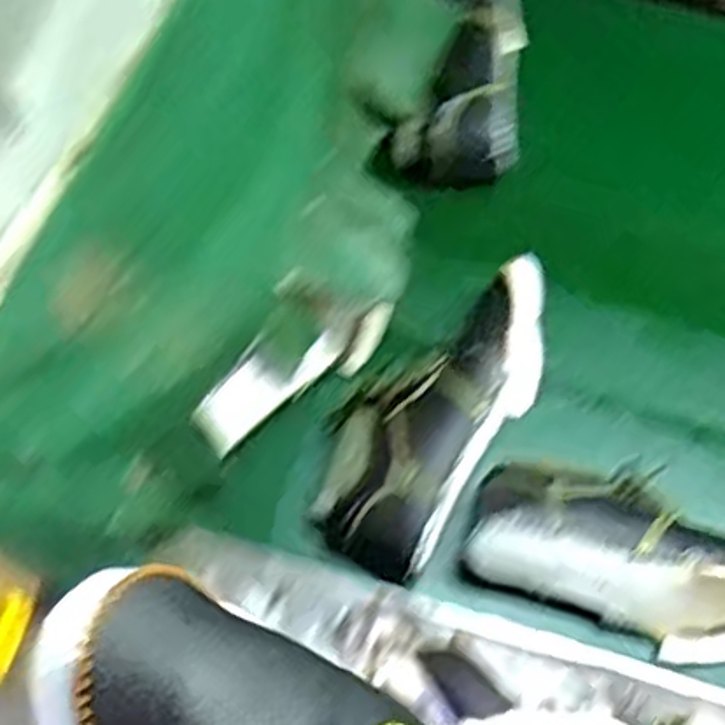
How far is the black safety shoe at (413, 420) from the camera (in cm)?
88.0
